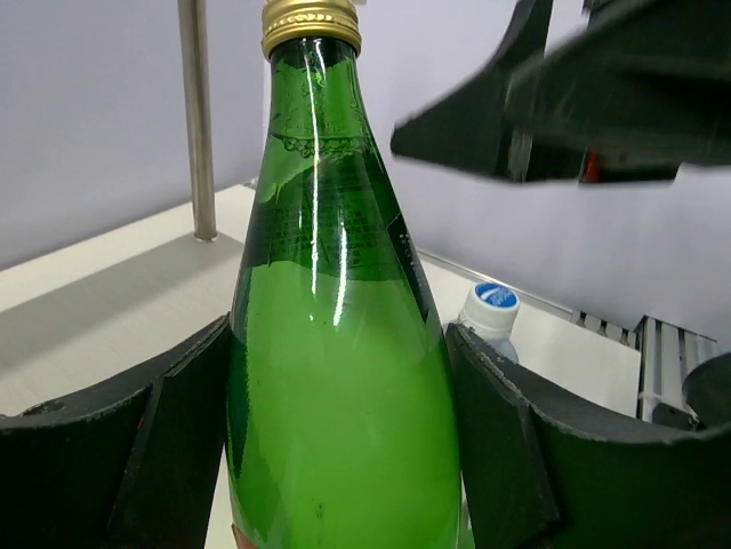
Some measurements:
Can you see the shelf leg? Yes
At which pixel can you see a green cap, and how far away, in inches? No green cap visible
